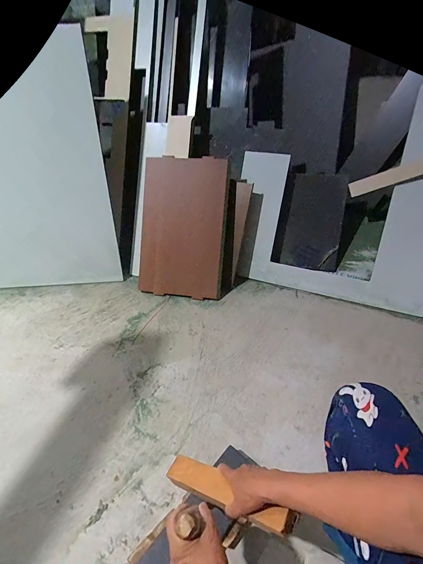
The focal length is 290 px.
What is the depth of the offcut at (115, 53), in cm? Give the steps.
Edge pixels: (111, 14), (111, 99)
Physical span ≈ 33.2 cm
Apparent span = 99 − 14 = 85 px
Distance from the camera = focal length × physical span ÷ apparent span = 290 × 33.2 ÷ 85 = 113.3 cm
